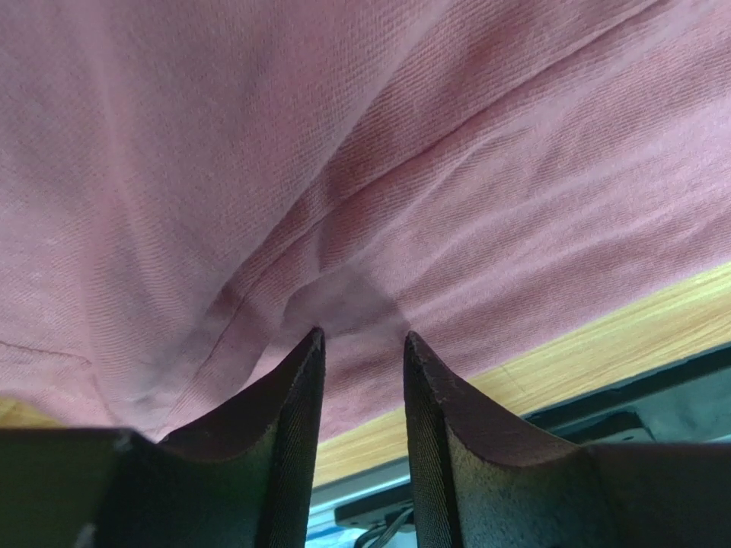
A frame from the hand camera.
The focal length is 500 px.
Relative to the camera, the spot at pixel (456,259) sits at a depth of 13.0 centimetres.
Seen from the camera, of the spot at pixel (333,387) and the spot at pixel (231,79) the further one is the spot at pixel (333,387).
Measured from the camera, the farther of the spot at pixel (180,122) and the spot at pixel (360,302) is the spot at pixel (360,302).
Looking at the spot at pixel (314,241) and the spot at pixel (510,27), the one further back is the spot at pixel (314,241).
The Euclidean distance from the spot at pixel (231,79) to the spot at pixel (333,387) measures 12.2 centimetres.
